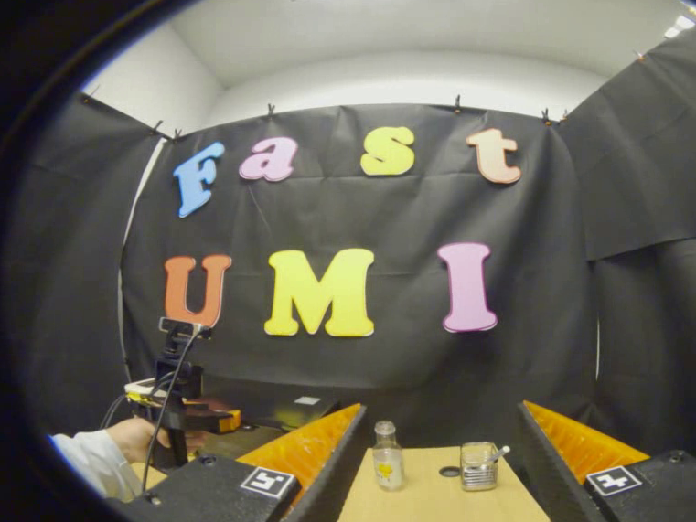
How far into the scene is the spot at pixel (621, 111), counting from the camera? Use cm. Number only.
50.2
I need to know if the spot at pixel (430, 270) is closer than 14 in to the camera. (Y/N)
N
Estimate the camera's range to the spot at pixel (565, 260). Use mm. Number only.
758
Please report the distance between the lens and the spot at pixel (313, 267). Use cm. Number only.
96.7
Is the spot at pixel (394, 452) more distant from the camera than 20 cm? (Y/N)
Y
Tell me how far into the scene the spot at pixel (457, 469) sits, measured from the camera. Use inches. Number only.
19.1
